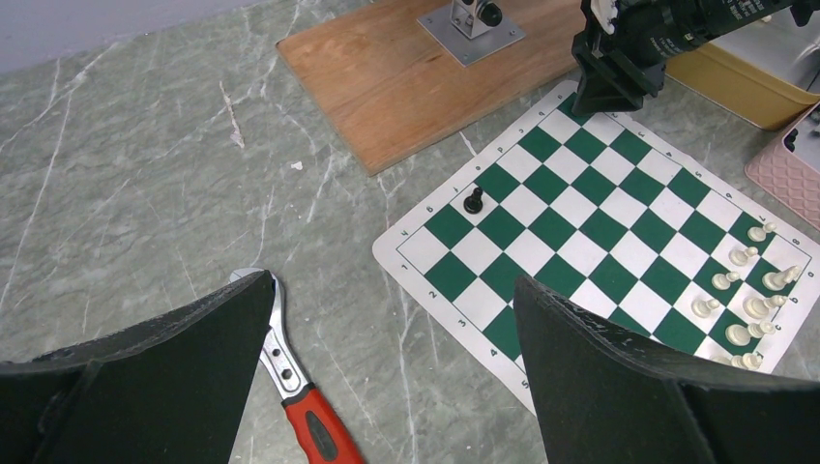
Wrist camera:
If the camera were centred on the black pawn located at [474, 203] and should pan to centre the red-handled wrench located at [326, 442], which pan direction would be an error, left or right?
Right.
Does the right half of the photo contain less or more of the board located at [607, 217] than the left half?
More.
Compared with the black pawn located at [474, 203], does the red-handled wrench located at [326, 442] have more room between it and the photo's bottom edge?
No.
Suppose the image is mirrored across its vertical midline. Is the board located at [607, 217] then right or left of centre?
Left.
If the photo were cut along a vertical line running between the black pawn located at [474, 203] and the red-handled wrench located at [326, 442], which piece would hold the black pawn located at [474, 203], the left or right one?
Right.
